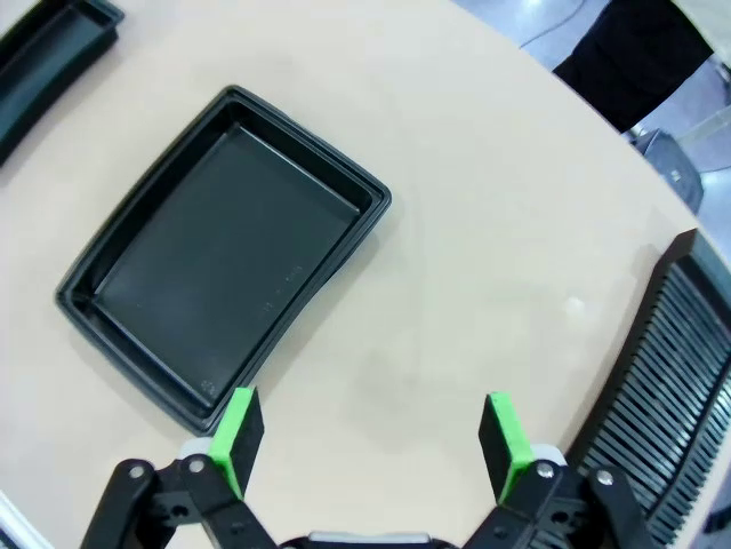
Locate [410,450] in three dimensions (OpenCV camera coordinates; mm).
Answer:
(30, 110, 259)

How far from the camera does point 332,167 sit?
0.838 ft

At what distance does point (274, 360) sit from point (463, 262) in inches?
5.75

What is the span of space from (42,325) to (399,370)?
0.262 m

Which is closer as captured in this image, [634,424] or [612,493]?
[612,493]

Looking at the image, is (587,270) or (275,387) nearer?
(275,387)

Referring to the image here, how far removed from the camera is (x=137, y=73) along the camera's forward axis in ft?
0.885

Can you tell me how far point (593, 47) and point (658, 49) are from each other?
20.7 centimetres

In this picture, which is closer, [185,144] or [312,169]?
[185,144]

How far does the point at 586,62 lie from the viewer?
85.0 centimetres

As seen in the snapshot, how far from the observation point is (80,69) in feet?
0.822

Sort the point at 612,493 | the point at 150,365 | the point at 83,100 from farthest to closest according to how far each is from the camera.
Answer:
the point at 83,100, the point at 150,365, the point at 612,493

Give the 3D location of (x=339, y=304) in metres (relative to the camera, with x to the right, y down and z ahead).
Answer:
(-0.017, 0.012, 0.267)

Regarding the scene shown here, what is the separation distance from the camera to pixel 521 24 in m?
1.433

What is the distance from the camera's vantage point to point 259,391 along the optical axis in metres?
0.251

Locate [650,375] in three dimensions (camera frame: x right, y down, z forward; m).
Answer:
(0.233, 0.073, 0.270)

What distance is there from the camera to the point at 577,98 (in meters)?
0.326

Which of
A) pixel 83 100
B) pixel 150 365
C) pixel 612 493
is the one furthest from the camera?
pixel 83 100

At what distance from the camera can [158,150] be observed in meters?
0.264

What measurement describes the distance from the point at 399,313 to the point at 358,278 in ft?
0.119

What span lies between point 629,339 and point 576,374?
0.063 meters

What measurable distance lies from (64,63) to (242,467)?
335 mm

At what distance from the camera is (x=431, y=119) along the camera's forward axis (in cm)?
29.8
